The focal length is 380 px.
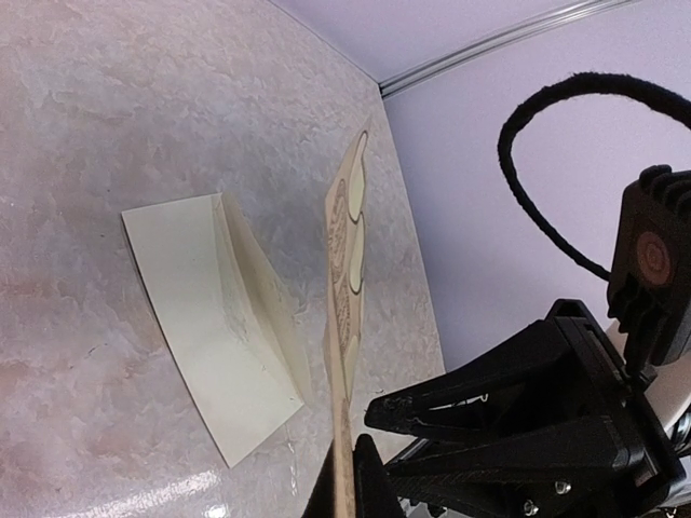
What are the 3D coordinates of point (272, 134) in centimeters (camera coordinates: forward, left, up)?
(43.6, 8.9, 15.0)

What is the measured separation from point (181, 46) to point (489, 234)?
2.063 ft

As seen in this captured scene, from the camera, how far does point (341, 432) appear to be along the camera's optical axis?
8.9 cm

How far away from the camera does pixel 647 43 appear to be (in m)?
0.528

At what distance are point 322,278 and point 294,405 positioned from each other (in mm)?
154

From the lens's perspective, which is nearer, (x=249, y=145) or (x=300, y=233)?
(x=249, y=145)

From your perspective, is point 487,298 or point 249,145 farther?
point 487,298

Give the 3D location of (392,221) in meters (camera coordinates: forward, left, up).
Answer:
(0.653, -0.079, 0.065)

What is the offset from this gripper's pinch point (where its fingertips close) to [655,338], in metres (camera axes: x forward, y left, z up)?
(-0.013, -0.086, 0.029)

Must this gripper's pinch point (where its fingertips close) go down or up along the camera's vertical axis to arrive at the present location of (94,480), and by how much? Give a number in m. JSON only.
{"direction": "down", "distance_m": 0.091}

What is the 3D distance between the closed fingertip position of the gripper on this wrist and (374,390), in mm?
397

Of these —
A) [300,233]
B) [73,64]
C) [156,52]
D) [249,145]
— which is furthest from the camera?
[300,233]

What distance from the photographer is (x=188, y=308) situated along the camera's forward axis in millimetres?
283

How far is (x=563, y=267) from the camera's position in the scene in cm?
64.1

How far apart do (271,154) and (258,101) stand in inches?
2.84

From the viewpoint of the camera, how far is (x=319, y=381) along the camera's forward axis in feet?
1.281

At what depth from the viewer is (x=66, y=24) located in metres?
0.223

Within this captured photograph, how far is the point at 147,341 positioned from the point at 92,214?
10.1 cm

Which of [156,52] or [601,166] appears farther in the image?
[601,166]

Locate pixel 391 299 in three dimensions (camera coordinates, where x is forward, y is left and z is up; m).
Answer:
(0.573, -0.068, -0.060)

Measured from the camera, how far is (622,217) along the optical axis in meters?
0.088

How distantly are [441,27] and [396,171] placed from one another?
326mm

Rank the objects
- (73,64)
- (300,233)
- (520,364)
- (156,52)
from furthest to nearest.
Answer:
(300,233), (156,52), (73,64), (520,364)

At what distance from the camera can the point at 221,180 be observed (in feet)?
1.150

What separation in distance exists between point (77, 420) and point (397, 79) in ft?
2.914

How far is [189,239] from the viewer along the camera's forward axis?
0.301 metres

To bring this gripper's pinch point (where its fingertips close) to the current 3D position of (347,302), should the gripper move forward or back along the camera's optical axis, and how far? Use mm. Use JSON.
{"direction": "forward", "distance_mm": 22}
